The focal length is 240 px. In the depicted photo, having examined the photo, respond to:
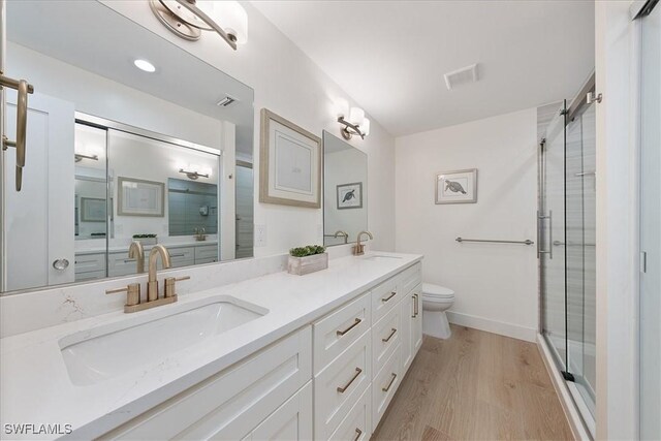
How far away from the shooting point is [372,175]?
8.07ft

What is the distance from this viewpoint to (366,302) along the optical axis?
1091 mm

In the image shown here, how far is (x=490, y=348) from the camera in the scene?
2.11 metres

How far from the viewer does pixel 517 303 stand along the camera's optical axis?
2.29 metres

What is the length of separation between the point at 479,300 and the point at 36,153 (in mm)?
3182

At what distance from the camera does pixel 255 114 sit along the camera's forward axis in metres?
1.24

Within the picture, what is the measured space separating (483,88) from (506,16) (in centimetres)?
74

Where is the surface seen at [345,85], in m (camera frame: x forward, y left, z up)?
(1.96, -0.12, 1.12)

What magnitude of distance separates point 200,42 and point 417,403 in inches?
89.0

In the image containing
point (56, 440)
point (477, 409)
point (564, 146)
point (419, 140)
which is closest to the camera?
point (56, 440)

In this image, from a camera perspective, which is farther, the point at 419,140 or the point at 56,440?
the point at 419,140

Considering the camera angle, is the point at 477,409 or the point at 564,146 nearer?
the point at 477,409

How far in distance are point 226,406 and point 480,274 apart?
2678mm

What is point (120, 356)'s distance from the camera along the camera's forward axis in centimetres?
65

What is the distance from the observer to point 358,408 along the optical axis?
1.03 m

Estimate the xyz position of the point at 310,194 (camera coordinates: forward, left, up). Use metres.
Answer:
(1.61, 0.14, 0.18)

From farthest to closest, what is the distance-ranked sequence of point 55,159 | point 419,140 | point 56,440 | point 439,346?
point 419,140, point 439,346, point 55,159, point 56,440

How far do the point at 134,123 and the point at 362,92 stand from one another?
1.74m

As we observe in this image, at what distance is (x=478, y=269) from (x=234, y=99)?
2.68 m

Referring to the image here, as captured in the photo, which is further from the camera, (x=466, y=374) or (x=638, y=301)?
(x=466, y=374)

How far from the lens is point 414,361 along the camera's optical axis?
1.90 metres

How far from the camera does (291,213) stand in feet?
4.87

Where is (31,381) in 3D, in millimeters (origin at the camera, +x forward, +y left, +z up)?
(433, 549, -296)
